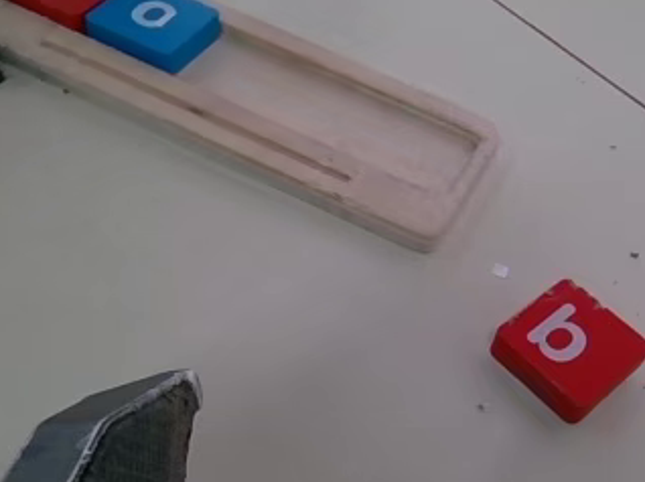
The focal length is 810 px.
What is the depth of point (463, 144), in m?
0.251
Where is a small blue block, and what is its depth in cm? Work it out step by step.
Location: (151, 21)
Opposite edges: (106, 2), (208, 47)
Apparent size = √((208 − 106)² + (47 − 2)²) = 111 px
Actual size ≈ 3.4 cm
Depth = focal length × actual size / apparent size = 810 × 3.4 / 111 = 24.8 cm
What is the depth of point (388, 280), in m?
0.219
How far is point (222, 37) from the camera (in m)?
0.261
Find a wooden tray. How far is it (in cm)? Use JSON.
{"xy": [360, 142], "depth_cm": 24.4}
